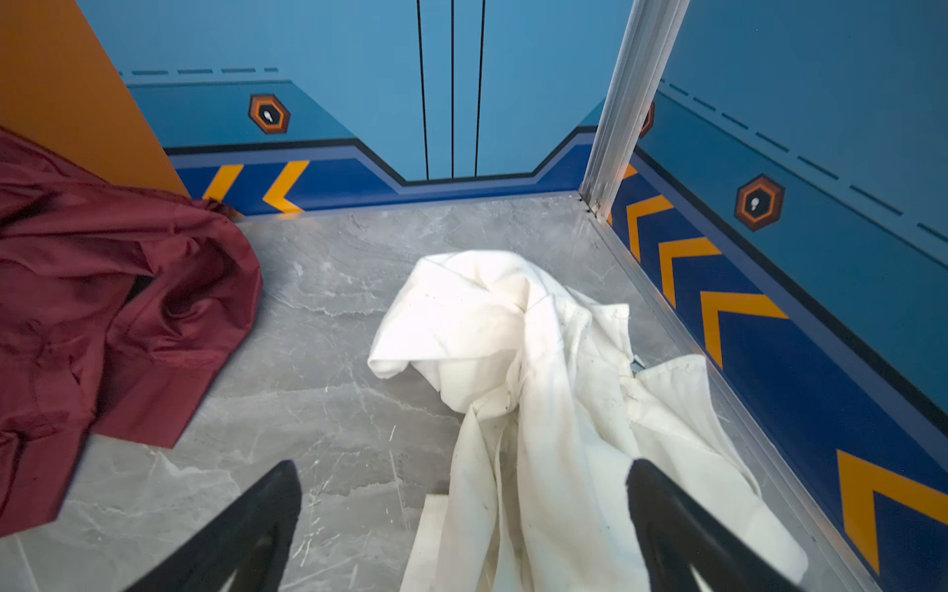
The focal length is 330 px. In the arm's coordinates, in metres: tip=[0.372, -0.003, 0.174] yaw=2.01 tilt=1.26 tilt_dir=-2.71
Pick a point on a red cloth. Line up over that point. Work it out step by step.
Red cloth: pixel (110, 366)
Where the gripper would land: (457, 549)
Gap right in the image: about -0.289 m
Gap up in the image: about 0.126 m
Image right, in the arm's axes = (cos(yaw), sin(yaw)) = (cos(2.01), sin(2.01)) = (-0.425, 0.905)
Image up, in the arm's axes = (-sin(yaw), cos(yaw)) = (-0.905, -0.425)
Move = gap right * image right + gap up * image up = -0.289 * (-0.425, 0.905) + 0.126 * (-0.905, -0.425) = (0.009, -0.315) m
Goal = tip + move = (0.372, -0.003) + (0.009, -0.315) = (0.381, -0.318) m
Distance to move = sqrt(0.009^2 + (-0.315)^2) = 0.315 m
Lined up before moving (within 0.02 m)? 0.315 >= 0.02, so no
